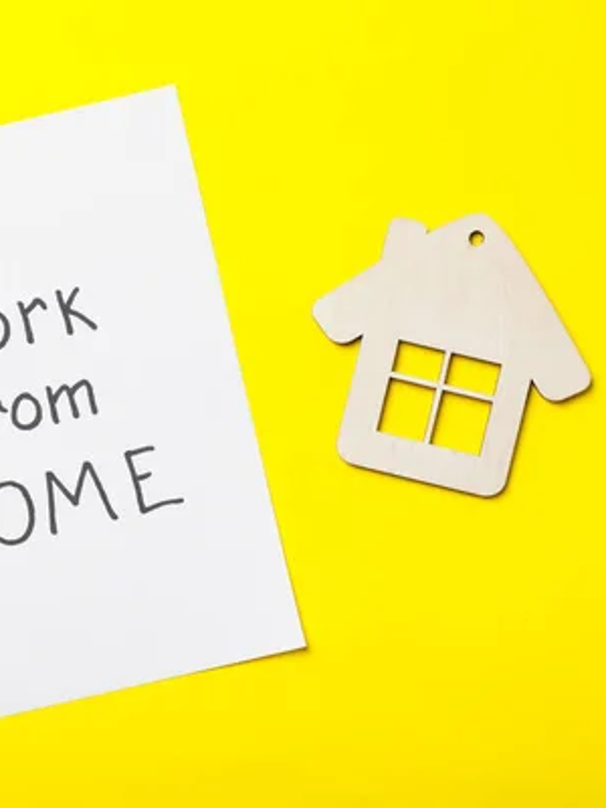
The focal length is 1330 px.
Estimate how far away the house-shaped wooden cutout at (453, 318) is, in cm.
64.9
